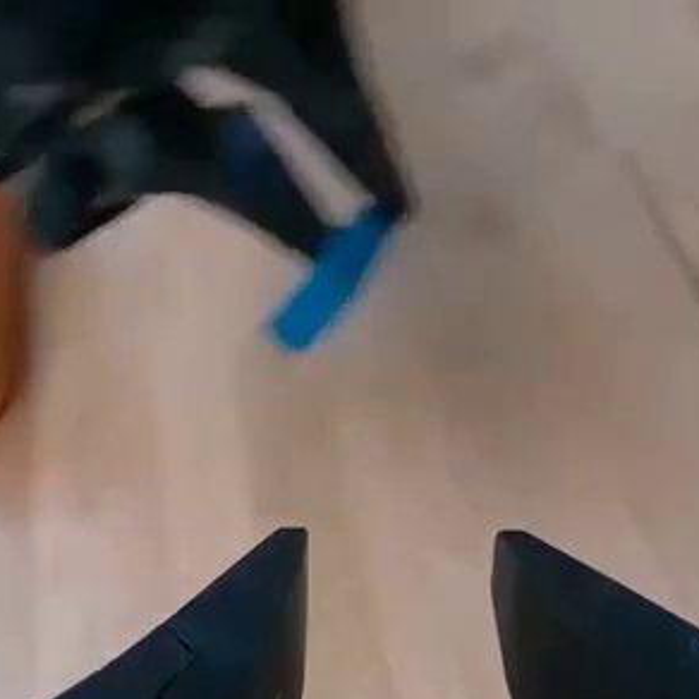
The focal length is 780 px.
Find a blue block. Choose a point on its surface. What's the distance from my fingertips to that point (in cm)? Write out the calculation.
Where the fingertips would meet: pixel (408, 574), depth ≈ 11.0 cm
Blue block: pixel (336, 274), depth ≈ 22.5 cm
Ahead = object depth - fingertip depth = 22.5 - 11.0 = 11.5 cm
Right of the fingertips ≈ -1.0 cm
Down from the fingertips ≈ -6.7 cm
Straight-line distance = sqrt(ahead^2 + right^2 + down^2) = sqrt(11.5^2 + (-1.0)^2 + (-6.7)^2) = 13.3 cm
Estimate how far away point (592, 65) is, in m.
0.302
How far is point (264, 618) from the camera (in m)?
0.076
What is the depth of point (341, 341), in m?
0.330
